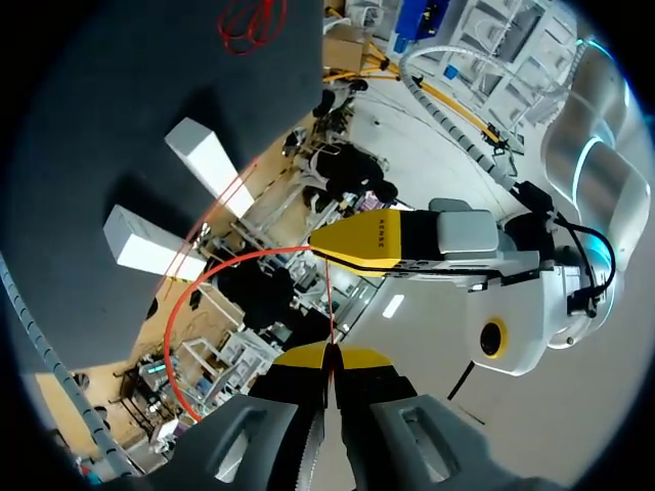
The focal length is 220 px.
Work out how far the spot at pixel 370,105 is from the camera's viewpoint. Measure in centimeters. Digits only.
227.6
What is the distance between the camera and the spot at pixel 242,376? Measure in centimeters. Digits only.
381.6
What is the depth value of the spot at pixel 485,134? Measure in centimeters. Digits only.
125.8
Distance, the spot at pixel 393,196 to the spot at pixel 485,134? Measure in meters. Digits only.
1.029
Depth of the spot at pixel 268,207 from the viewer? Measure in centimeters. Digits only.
253.1
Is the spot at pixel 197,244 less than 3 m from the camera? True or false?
true
